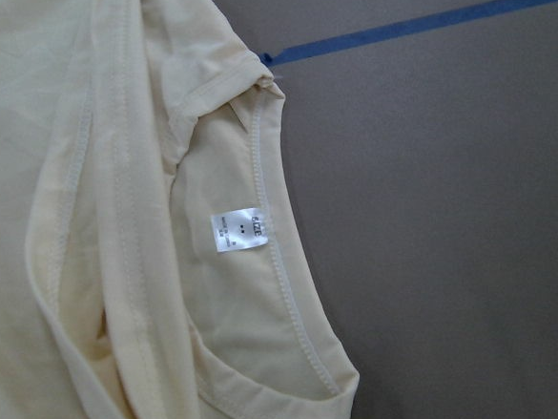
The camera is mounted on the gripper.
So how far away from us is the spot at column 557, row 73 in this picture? Approximately 238 millimeters
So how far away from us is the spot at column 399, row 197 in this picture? Approximately 224 millimeters
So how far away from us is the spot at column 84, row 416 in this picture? Approximately 191 millimeters
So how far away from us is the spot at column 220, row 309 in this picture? Approximately 209 millimeters
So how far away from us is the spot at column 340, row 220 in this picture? Approximately 223 millimeters
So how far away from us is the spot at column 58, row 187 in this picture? Approximately 232 millimeters
